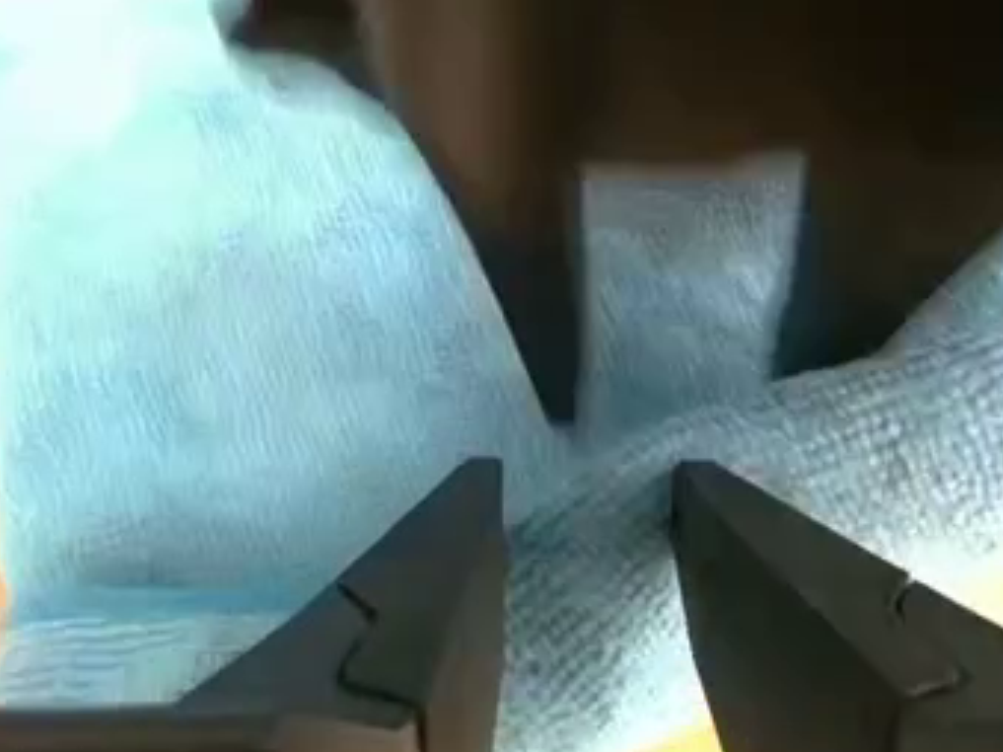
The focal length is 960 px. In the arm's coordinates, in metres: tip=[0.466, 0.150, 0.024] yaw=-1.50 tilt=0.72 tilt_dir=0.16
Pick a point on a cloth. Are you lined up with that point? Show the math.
Cloth: pixel (252, 374)
Going straight down, the gripper lands at: (619, 508)
Offset right in the image ≈ -0.054 m
Offset up in the image ≈ 0.025 m
Image right, in the arm's axes = (cos(yaw), sin(yaw)) = (cos(-1.50), sin(-1.50)) = (0.071, -0.997)
Image up, in the arm's axes = (-sin(yaw), cos(yaw)) = (0.997, 0.071)
Move = offset right × image right + offset up × image up = -0.054 × (0.071, -0.997) + 0.025 × (0.997, 0.071) = (0.021, 0.056) m
New position = tip + move = (0.466, 0.150) + (0.021, 0.056) = (0.487, 0.206) m
Length of the move = √(0.021² + 0.056²) = 0.060 m
Lined up (within 0.02 m)? 0.060 ≥ 0.02, so no
